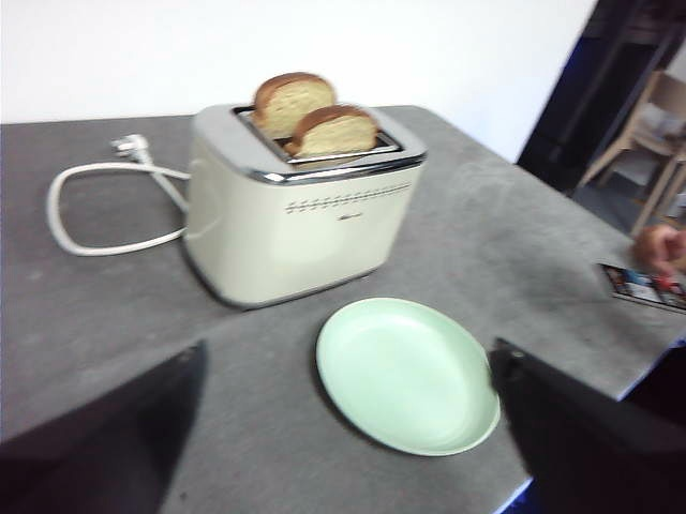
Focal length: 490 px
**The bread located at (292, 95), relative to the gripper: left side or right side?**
left

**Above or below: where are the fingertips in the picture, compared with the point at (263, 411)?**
above

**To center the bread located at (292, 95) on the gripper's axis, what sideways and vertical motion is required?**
left 2.4 inches, up 2.0 inches

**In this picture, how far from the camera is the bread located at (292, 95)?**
20.3 inches

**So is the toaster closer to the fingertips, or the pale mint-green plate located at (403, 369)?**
the toaster

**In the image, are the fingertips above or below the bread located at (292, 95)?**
below

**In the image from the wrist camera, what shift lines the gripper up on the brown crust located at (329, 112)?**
left 0.8 inches, up 1.5 inches

